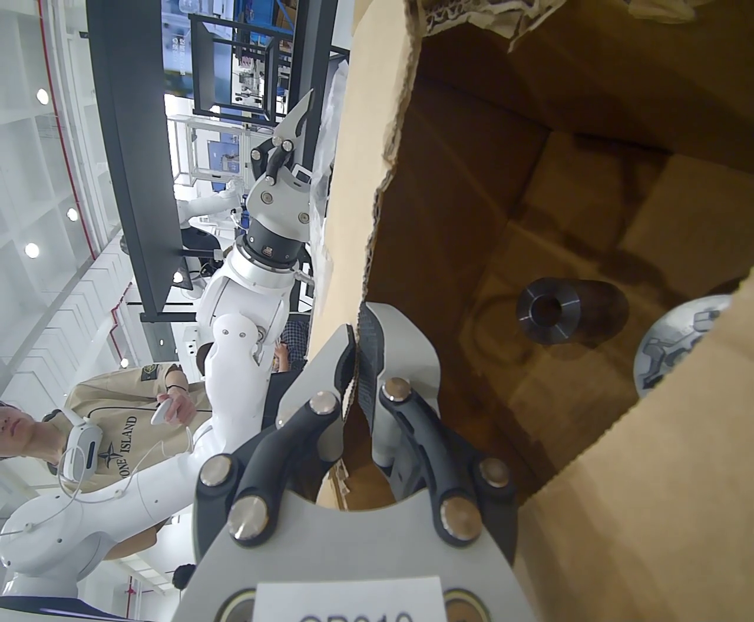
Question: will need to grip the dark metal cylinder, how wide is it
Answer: About 1.4 inches, judging by the image.

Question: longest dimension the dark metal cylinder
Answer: I make the dark metal cylinder about 2.5 inches.

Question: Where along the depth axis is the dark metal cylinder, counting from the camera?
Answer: The camera is 6.0 inches from the dark metal cylinder.

